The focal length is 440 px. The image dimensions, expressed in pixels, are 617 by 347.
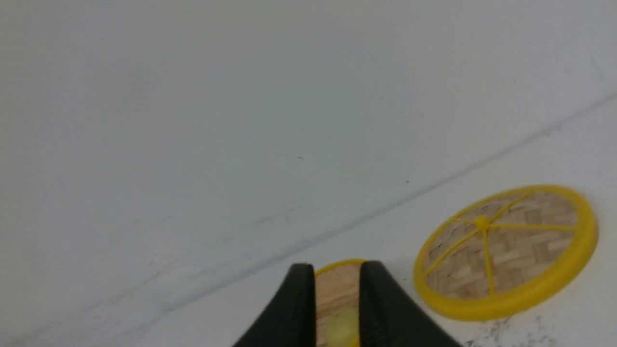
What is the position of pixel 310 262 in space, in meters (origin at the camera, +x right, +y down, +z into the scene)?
(-0.015, 0.158, 0.849)

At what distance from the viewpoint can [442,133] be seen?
2.492ft

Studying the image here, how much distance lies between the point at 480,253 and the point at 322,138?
383 mm

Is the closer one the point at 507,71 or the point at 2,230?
the point at 507,71

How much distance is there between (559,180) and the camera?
586mm

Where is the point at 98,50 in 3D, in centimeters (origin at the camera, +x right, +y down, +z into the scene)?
(-39.7, -23.6, 79.3)

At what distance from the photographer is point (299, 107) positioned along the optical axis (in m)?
0.780

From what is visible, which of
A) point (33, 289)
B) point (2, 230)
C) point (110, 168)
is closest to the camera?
point (110, 168)

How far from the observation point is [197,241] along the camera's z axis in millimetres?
945

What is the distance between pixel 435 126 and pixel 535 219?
297mm

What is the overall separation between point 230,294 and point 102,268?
1.020ft

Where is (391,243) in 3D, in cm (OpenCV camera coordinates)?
(12.1, 10.2, 71.7)

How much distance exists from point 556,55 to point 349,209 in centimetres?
43.3

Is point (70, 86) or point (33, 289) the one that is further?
point (33, 289)

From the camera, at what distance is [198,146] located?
843 mm

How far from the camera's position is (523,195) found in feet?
1.806

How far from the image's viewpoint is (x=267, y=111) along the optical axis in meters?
0.793

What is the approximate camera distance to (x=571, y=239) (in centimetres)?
45.3

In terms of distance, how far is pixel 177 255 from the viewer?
968 millimetres

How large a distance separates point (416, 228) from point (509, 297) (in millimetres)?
276

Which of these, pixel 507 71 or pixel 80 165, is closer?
pixel 507 71

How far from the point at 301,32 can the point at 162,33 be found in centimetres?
24.6

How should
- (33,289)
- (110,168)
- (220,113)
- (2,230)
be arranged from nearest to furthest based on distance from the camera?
(220,113) < (110,168) < (2,230) < (33,289)
